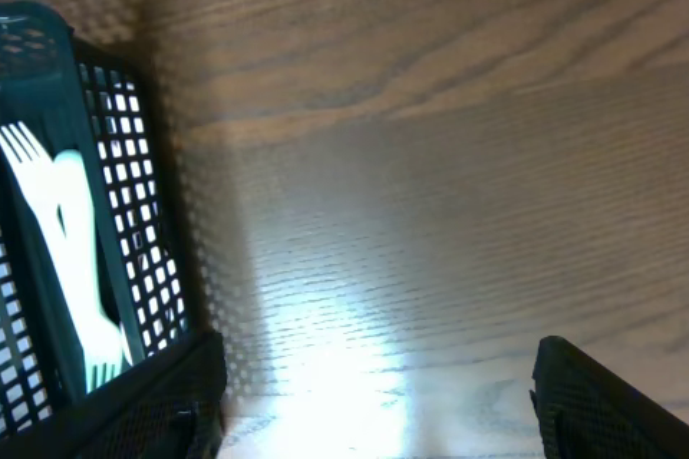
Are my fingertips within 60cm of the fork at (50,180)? Yes.
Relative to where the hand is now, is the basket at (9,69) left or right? Left.
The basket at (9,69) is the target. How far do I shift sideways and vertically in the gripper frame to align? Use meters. Left 0.212m, up 0.029m.
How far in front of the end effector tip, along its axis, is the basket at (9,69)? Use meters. 0.198m.
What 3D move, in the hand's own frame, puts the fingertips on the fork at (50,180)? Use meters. Left 0.205m, down 0.038m, forward 0.194m.
